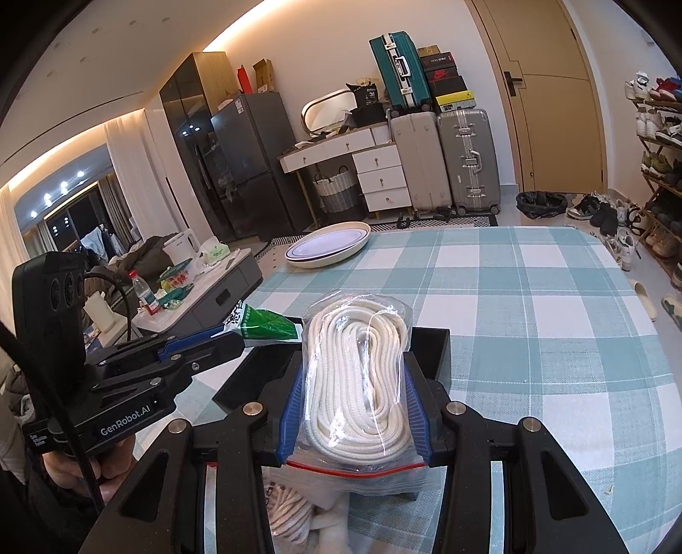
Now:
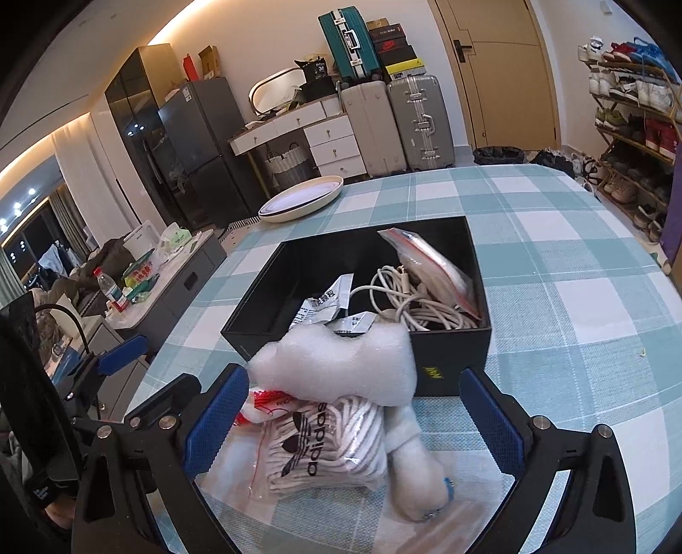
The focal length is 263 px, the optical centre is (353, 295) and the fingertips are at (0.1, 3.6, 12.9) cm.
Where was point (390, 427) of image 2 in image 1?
[317, 513]
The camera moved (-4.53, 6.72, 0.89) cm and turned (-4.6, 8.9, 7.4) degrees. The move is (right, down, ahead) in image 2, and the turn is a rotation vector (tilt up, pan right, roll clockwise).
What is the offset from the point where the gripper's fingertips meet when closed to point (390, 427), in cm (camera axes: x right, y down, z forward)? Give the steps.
Same point in image 1: (317, 513)
Lens distortion: large, but it has little effect on this depth
With the camera's turn undone = (317, 513) rotated by (4.6, -8.9, -7.4) degrees = (304, 489)
Parallax in x = 304 − 390 = -86 px
Pixels from centre = 304 − 353 = -49 px
Depth = (focal length × move right − pixels from centre × move ahead) ÷ parallax = (263 × (-4.53) − (-49) × 0.89) ÷ (-86) = (-1191.39 − (-43.61)) ÷ (-86) = -1147.78 ÷ (-86) = 13.3 cm
Right of the camera ≈ 2.1 cm
Down from the camera ≈ 7.4 cm
From the fingertips = (right, down, depth) − fingertips = (2.1, 7.4, 13.3) − (0.1, 3.6, 12.9) = (2.0, 3.8, 0.4) cm
If I closed now, would that point be between the fingertips? no
